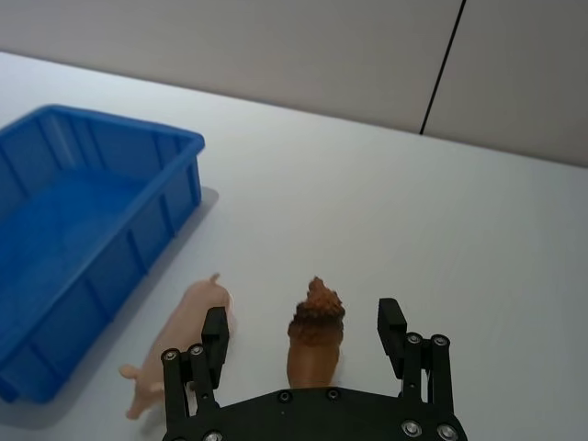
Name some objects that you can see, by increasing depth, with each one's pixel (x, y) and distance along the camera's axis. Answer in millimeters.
- brown ice cream cone: [315, 330], 214 mm
- pink toy pig: [183, 329], 219 mm
- blue plastic bin: [89, 200], 363 mm

